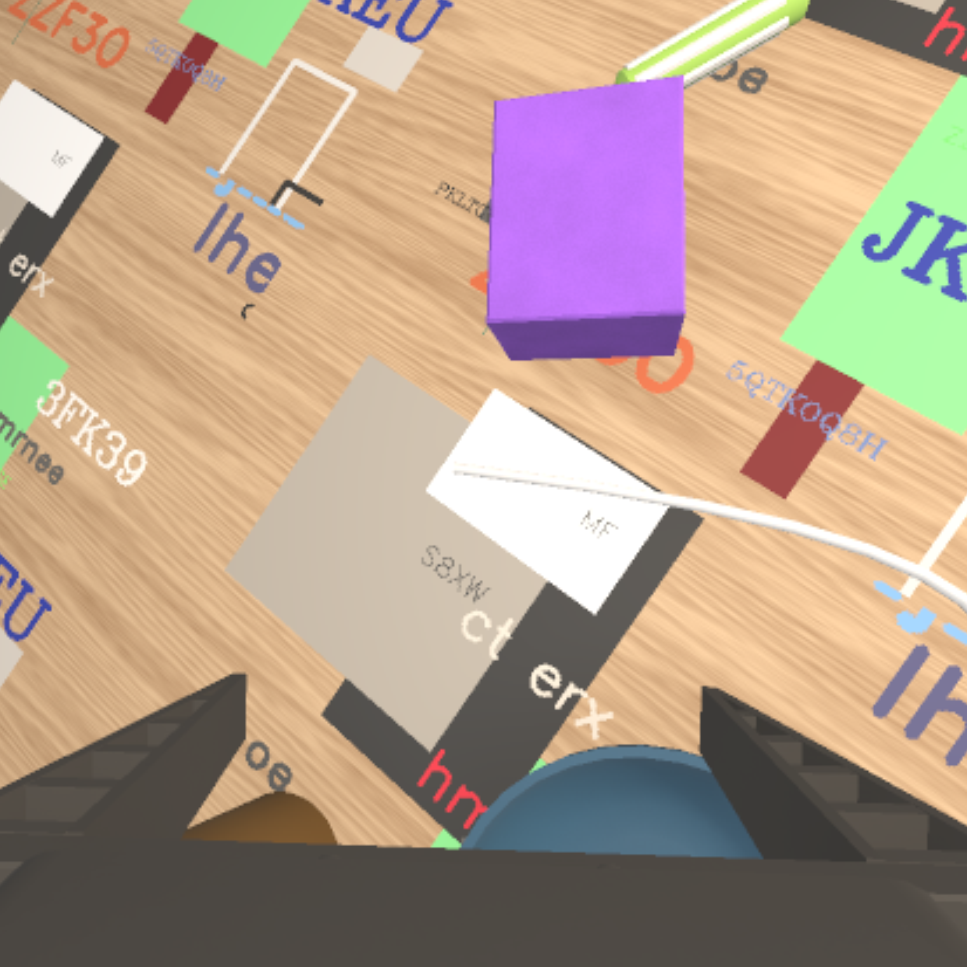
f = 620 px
- Going 4 cm along the direction the fingers point: short of the screwdriver still?
= Yes
- Going 10 cm along the direction the fingers point: short of the block still?
= No
- Going 30 cm along the direction the fingers point: short of the point at (26, 193) still?
= No
- Going 13 cm along the direction the fingers point: short of the point at (57, 223) still?
= Yes
- Going 32 cm along the direction the fingers point: short of the point at (422, 38) still?
= No
- Does the block lie on the left-hand or right-hand side of the gripper?
= right
- Tell me the sideways distance I'd have to cover to line up with the screwdriver. (in cm)
= 10.2 right
- My hand camera: how far up or down to the block from my aim? (in cm)
= 12.7 up
